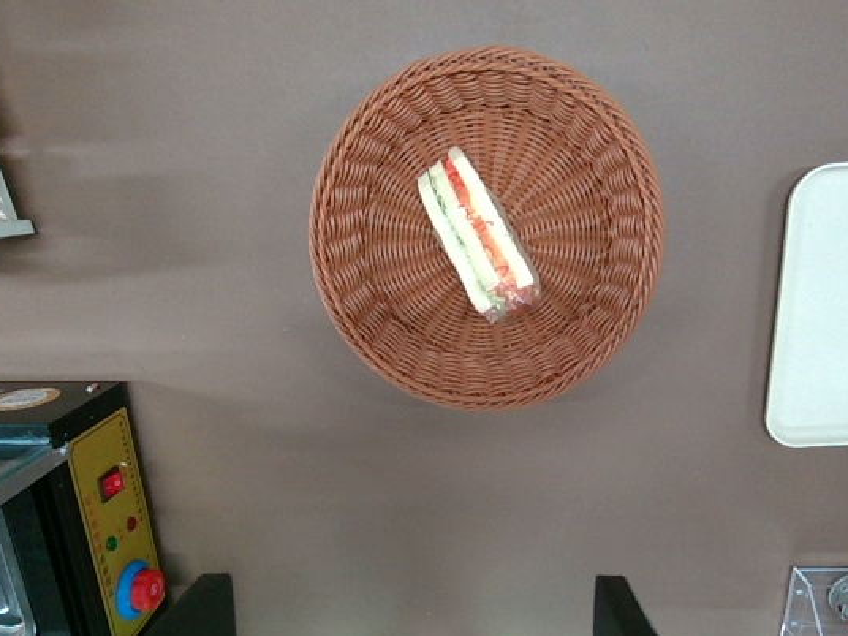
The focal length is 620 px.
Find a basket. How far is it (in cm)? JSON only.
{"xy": [371, 285], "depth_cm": 56.2}
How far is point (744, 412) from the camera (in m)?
0.605
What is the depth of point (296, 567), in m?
0.685
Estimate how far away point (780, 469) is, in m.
0.624
